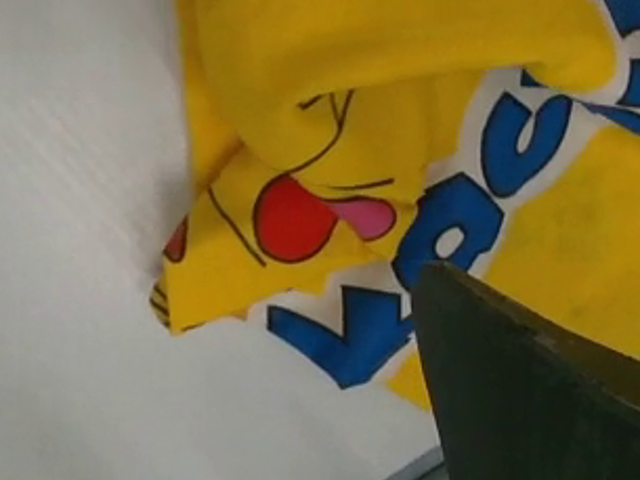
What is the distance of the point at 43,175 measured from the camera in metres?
0.28

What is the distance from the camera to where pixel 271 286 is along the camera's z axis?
296 mm

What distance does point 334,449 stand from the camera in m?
0.37

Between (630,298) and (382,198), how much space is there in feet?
0.48

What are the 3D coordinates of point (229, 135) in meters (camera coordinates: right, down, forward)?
(-0.033, -0.038, 0.293)

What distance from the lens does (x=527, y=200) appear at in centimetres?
32.9

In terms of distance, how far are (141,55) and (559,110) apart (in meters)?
0.15

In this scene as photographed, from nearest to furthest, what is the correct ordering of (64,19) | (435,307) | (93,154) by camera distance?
(435,307) < (64,19) < (93,154)

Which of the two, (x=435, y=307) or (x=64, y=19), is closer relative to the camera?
(x=435, y=307)

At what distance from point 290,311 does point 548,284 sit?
0.11m

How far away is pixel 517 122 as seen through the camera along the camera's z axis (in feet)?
0.99

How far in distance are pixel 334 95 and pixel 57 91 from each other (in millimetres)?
100

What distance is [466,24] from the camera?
226mm

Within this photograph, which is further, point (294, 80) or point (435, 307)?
point (294, 80)

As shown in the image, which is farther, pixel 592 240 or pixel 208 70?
pixel 592 240

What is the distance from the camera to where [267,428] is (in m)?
0.36

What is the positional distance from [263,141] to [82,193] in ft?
0.28

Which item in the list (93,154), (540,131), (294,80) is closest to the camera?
(294,80)

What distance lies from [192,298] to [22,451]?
0.11 m

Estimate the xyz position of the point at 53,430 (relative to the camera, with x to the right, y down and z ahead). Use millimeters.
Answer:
(-109, 78, 332)

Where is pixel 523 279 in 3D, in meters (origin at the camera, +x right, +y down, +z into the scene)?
(0.080, 0.015, 0.348)

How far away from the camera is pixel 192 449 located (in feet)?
1.16

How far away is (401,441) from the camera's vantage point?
1.240ft
